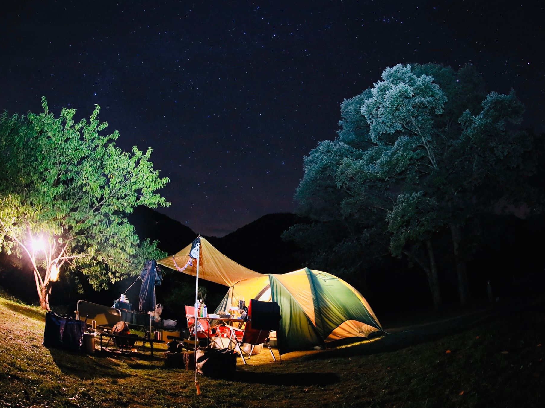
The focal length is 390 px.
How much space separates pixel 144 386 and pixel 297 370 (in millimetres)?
2781

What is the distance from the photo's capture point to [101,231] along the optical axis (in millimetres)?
11715

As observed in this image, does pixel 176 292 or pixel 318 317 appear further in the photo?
pixel 176 292

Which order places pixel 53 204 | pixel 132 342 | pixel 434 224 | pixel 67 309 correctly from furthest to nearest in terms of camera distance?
pixel 67 309, pixel 434 224, pixel 53 204, pixel 132 342

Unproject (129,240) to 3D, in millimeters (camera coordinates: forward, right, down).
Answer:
(12046, -4438, 1140)

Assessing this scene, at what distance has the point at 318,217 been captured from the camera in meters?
19.4

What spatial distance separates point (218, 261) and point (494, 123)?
1049cm

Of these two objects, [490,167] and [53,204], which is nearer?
[53,204]

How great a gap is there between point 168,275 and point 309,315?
1249 cm

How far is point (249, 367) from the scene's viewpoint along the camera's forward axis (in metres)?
7.65

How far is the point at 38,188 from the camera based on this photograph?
1010 cm

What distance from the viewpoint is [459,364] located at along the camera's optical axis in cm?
513

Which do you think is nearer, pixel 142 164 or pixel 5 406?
pixel 5 406

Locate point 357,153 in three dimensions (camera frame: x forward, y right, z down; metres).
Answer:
(17.02, 3.76, -2.21)

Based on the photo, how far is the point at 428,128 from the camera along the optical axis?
560 inches

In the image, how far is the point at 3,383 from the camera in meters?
4.23

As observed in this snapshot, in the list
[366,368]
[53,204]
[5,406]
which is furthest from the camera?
[53,204]

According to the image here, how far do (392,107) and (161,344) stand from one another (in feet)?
35.4

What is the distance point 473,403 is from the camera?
394cm

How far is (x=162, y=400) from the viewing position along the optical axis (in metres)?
4.89

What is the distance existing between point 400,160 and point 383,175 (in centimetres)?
80

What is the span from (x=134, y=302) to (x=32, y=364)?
1466 cm

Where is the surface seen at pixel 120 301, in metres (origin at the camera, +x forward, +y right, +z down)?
(11.03, -4.30, 2.79)
